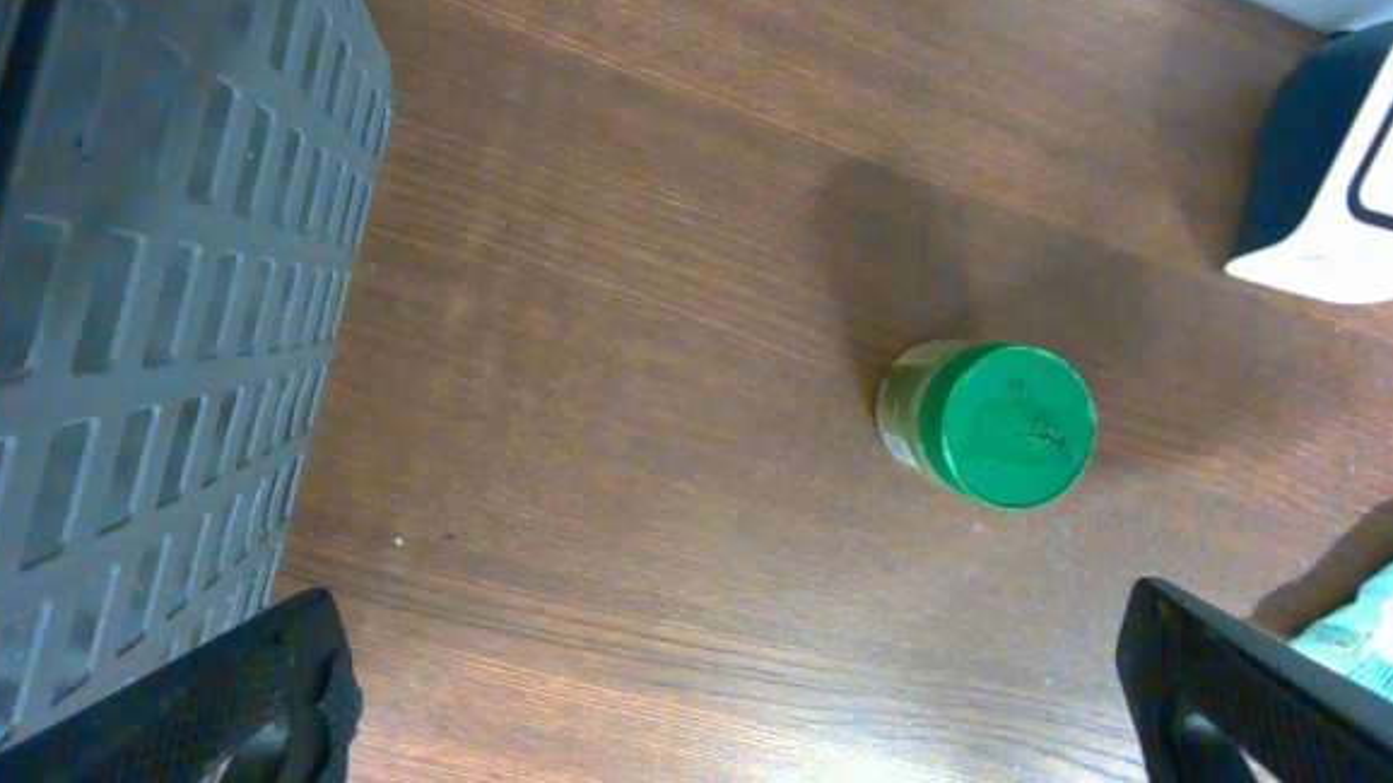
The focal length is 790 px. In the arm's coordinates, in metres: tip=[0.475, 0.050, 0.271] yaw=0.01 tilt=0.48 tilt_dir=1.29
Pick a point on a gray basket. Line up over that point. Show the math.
Gray basket: at (184, 148)
Spot straight below the gripper: (648, 423)
Offset right in the picture ≈ -0.105 m
Offset up in the picture ≈ 0.075 m
Picture right, in the arm's axes = (cos(yaw), sin(yaw)) = (cos(0.01), sin(0.01)) = (1.000, 0.010)
Picture up, in the arm's axes = (-sin(yaw), cos(yaw)) = (-0.010, 1.000)
Move = offset right × picture right + offset up × picture up = -0.105 × (1.000, 0.010) + 0.075 × (-0.010, 1.000) = (-0.106, 0.074) m
Target = tip + move = (0.475, 0.050) + (-0.106, 0.074) = (0.369, 0.124) m
Distance to move = √((-0.106)² + 0.074²) = 0.129 m
Already lined up (within 0.02 m)? 0.129 ≥ 0.02, so no
